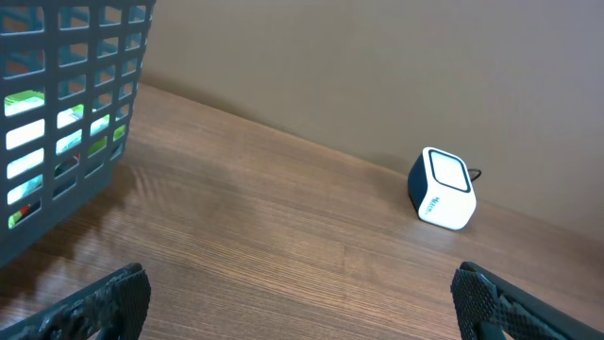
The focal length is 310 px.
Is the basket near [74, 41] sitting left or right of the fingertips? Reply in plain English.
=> The basket near [74, 41] lies to the gripper's left.
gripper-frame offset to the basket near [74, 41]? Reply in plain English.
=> Go 142 millimeters left, 62 millimeters up and 134 millimeters forward.
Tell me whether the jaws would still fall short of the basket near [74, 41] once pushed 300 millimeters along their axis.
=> no
